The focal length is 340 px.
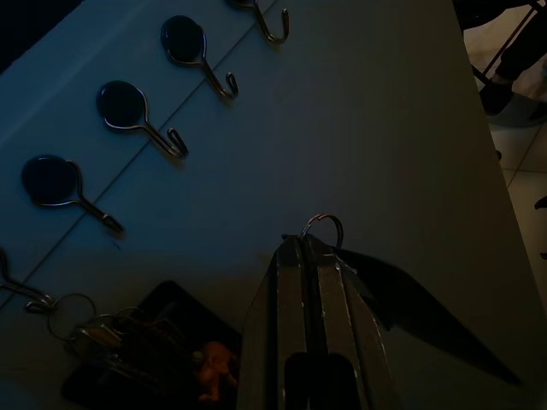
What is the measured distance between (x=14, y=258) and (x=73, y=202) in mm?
30

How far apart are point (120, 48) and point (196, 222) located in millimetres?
84

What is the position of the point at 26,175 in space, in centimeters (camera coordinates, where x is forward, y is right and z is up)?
(12.9, -9.5, 1.1)

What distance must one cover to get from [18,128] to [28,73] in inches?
0.82

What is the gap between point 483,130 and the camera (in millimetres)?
316

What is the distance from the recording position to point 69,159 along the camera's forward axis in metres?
0.136

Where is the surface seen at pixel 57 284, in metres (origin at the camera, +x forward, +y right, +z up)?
(0.141, -0.090, -0.033)

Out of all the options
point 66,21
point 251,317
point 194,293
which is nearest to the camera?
point 251,317

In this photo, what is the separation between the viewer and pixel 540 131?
3.685ft

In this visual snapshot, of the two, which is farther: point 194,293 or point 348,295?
point 194,293

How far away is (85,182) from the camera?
0.462 feet

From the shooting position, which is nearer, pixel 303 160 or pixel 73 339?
pixel 73 339

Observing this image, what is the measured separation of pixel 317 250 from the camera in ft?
0.323

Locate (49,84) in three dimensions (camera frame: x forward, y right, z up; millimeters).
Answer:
(130, -86, 46)

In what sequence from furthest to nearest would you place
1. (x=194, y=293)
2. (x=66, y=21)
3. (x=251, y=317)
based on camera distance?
(x=194, y=293), (x=66, y=21), (x=251, y=317)

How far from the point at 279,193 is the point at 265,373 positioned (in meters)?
0.137

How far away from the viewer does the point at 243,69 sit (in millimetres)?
171

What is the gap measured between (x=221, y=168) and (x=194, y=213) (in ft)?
0.088

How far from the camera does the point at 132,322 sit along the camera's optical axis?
6.07 inches

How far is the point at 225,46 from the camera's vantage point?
0.164 meters

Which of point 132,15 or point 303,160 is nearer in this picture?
point 132,15

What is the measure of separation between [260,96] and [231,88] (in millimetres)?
18

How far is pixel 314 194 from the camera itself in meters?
0.212
